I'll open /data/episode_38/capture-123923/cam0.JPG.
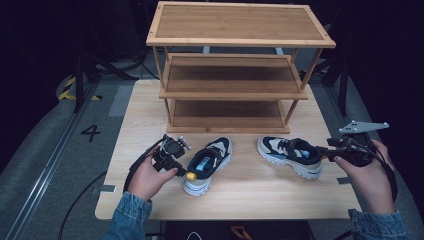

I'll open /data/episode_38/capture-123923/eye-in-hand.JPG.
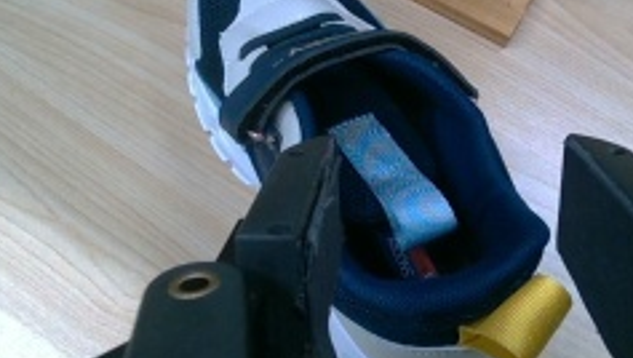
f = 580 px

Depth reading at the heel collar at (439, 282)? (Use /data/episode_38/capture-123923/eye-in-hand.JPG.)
0.150 m, roughly.

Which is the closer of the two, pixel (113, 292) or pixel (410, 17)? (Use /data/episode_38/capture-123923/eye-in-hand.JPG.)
The closer one is pixel (113, 292).

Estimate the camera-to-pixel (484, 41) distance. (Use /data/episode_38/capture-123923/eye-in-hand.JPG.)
0.288 m.

